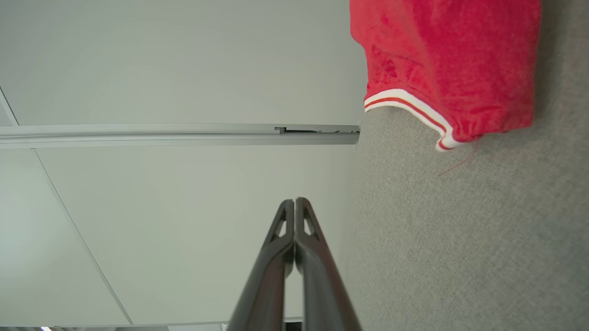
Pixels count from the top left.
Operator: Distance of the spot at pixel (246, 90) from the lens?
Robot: 23.9 inches
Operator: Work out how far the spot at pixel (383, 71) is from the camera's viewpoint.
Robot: 8.3 inches
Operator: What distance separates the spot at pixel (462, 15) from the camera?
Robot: 5.1 inches
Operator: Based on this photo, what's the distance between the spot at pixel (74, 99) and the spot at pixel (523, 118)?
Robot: 32.6 inches
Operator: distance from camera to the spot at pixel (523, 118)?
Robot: 4.7 inches
